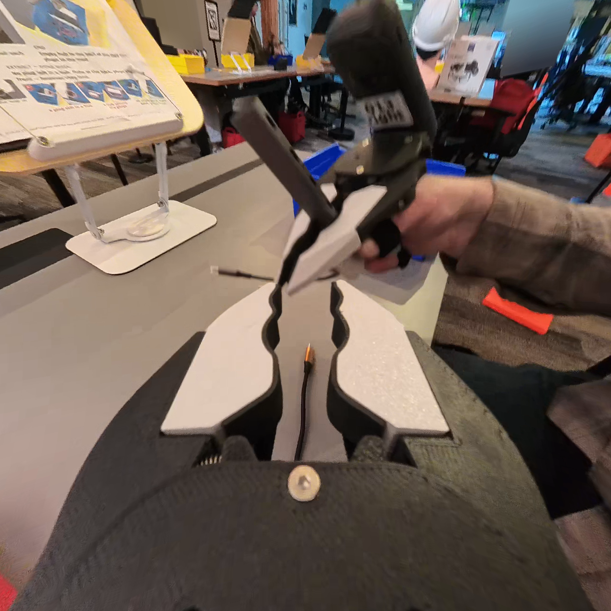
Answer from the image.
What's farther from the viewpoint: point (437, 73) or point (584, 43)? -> point (584, 43)
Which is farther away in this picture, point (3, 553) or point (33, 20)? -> point (33, 20)
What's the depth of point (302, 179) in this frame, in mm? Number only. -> 162
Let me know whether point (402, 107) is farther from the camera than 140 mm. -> yep
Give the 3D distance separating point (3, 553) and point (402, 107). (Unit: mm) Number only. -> 437
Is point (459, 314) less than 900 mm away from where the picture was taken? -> nope
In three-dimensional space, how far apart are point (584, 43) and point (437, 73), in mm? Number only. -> 4904
